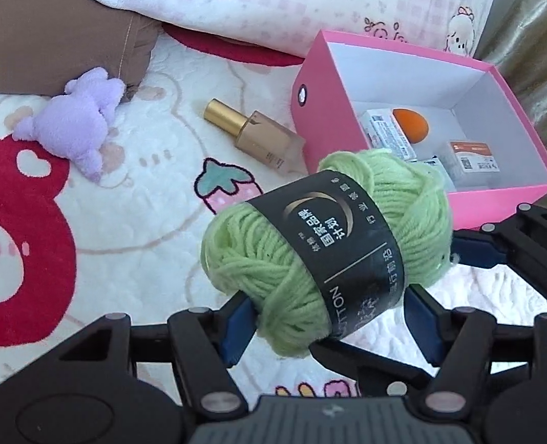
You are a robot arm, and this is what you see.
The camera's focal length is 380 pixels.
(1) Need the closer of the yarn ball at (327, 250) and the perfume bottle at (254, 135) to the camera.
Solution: I'd say the yarn ball.
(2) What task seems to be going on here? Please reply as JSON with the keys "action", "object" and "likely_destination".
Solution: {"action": "picking up and placing", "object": "green yarn", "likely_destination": "pink box"}
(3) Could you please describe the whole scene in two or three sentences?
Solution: A black gripper is holding a skein of light green yarn with a black paper label above a pale bedspread with red and pink strawberry designs. An open pink box with a white interior sits at the upper right, holding an orange rounded object and some small packets. A gold-capped bottle and a purple plush toy lie on the bedspread nearby.
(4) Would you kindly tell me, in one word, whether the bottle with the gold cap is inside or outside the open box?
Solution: Outside
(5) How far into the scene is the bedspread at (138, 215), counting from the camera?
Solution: About 33.1 cm from the camera.
